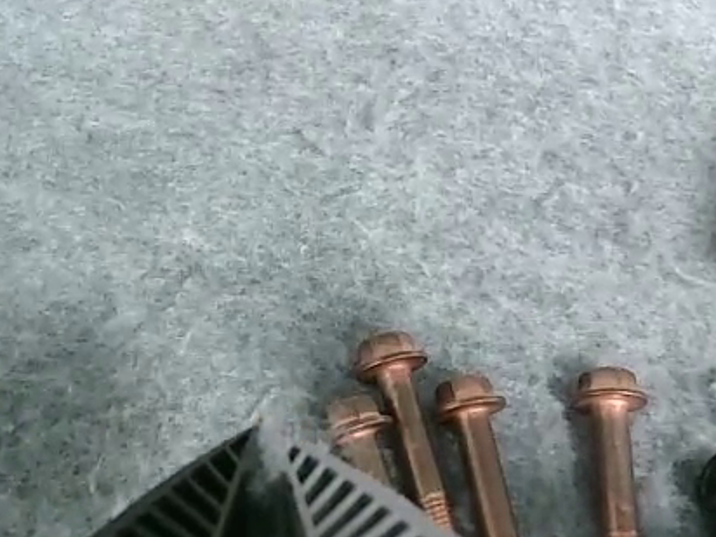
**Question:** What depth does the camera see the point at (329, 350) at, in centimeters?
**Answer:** 22.8 centimeters

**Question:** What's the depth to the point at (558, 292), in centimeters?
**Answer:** 25.4 centimeters

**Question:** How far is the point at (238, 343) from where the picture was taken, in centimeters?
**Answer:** 22.3 centimeters

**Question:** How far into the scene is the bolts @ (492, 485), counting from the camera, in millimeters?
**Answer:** 207 millimeters

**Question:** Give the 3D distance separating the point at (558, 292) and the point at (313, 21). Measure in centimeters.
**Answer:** 13.5 centimeters

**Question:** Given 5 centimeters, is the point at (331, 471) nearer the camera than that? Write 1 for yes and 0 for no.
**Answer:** 0

